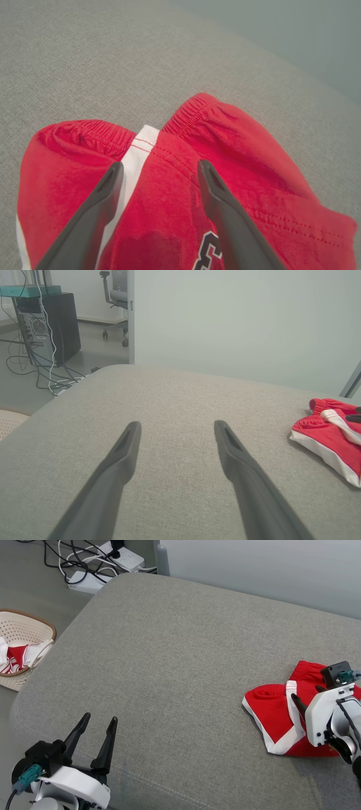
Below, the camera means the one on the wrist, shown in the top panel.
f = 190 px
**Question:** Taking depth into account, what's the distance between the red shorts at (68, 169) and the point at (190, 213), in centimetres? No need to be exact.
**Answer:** 8 cm

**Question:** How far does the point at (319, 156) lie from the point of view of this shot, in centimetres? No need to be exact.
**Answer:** 19 cm

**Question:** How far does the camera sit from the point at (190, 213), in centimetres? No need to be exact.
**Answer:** 11 cm

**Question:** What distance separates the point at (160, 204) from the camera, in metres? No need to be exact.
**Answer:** 0.11 m

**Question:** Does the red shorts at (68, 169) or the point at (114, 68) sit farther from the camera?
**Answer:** The point at (114, 68)

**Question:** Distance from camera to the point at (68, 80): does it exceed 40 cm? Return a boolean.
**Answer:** False

